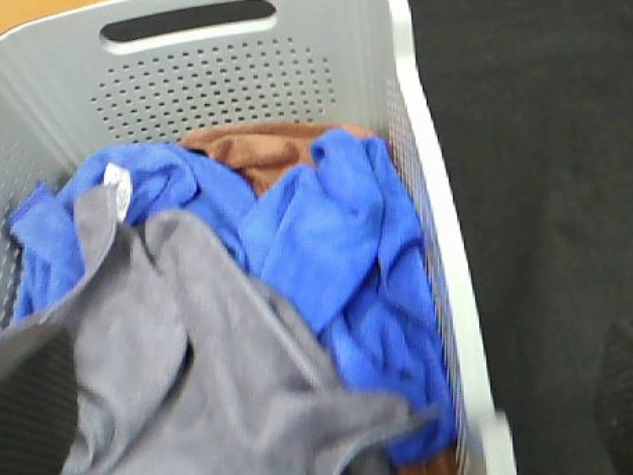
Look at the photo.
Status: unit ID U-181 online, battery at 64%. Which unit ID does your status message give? The unit ID given is U-181.
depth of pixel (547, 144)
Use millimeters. That's 517 mm.
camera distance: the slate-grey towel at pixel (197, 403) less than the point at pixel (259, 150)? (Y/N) Y
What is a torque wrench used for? It is used to tighten a bolt or nut to a specific torque.
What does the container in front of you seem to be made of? Plastic
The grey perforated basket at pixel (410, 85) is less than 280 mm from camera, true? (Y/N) N
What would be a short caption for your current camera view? Colourful cloths in a laundry basket
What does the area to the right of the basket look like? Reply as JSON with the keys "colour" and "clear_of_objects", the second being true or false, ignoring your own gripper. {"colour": "black", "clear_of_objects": true}
